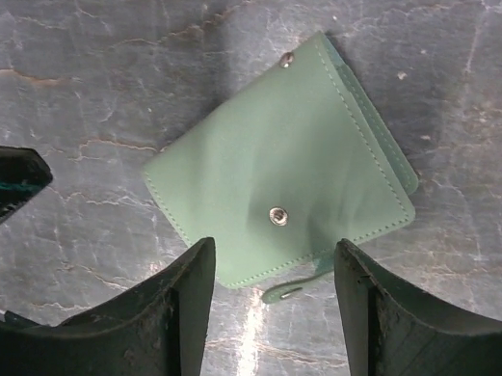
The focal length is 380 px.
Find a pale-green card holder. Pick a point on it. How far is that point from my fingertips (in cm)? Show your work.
Where the fingertips would meet: at (273, 248), depth: about 14.9 cm
Pale-green card holder: at (294, 169), depth: about 15.6 cm
Forward = object depth - fingertip depth = 15.6 - 14.9 = 0.7 cm
Right of the fingertips: about 0.9 cm
Down from the fingertips: about -3.2 cm
Straight-line distance = sqrt(forward^2 + right^2 + down^2) = sqrt(0.7^2 + 0.9^2 + (-3.2)^2) = 3.4 cm
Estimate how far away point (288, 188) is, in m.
0.16
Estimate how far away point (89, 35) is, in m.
0.18
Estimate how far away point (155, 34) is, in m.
0.17
